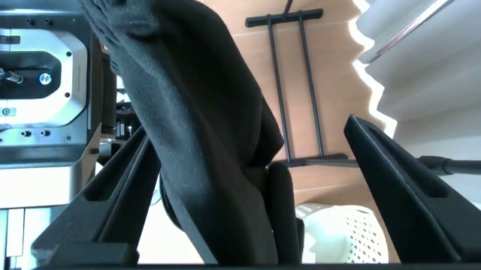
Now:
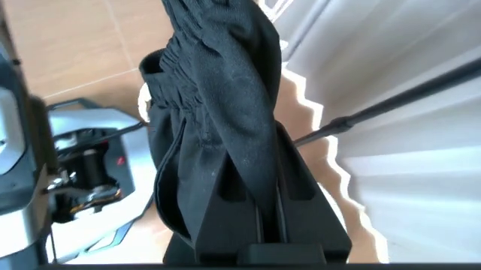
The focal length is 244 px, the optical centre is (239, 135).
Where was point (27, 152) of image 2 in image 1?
[87, 107]
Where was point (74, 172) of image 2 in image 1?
[131, 127]
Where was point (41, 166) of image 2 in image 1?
[96, 126]
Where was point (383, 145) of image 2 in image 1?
[464, 190]
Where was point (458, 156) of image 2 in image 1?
out of view
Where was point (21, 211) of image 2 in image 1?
[69, 168]
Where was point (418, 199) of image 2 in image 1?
out of view
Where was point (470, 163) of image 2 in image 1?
out of view
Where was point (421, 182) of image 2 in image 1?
out of view
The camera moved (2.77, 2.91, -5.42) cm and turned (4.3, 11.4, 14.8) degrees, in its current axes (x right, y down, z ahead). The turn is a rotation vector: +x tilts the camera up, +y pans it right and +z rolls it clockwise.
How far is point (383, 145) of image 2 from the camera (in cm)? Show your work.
In image 1: (464, 190)
Lens distortion: too large to triangulate
Estimated depth ~ 98.5 cm
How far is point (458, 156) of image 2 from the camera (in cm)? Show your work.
In image 1: out of view, so can't triangulate
Estimated depth ~ 70.6 cm
